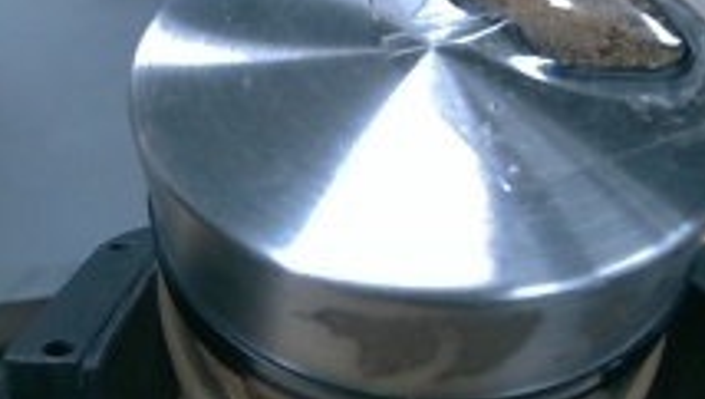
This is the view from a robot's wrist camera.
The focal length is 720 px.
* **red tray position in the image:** not in view
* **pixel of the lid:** 413,113
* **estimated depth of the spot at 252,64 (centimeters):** 7
